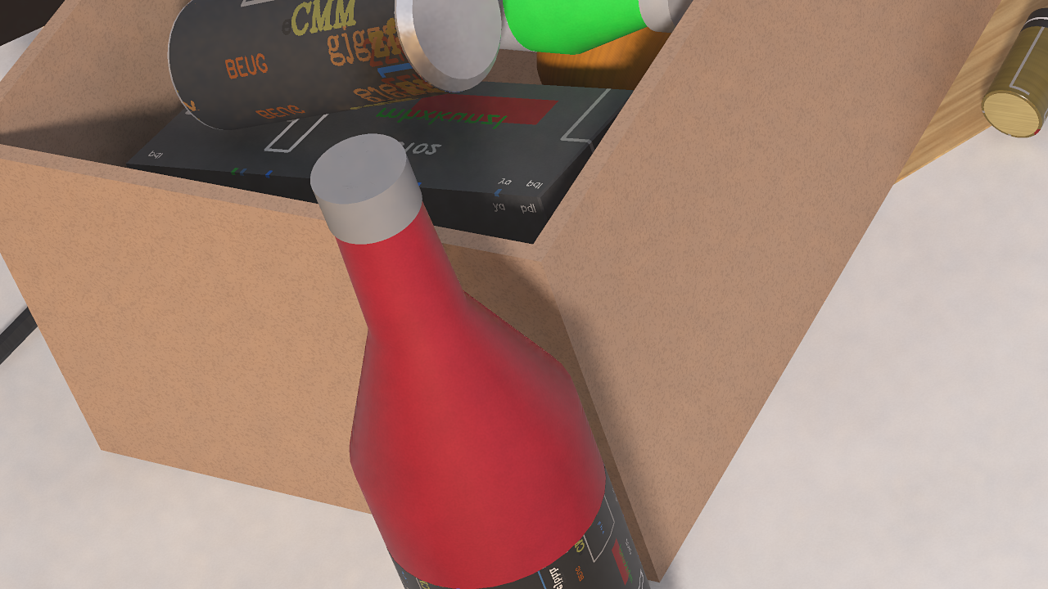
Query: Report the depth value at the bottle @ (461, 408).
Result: Depth: 1.13 meters.
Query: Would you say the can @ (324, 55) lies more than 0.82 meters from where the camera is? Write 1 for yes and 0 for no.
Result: 1
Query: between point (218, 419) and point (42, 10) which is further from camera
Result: Point (42, 10), it's more distant.
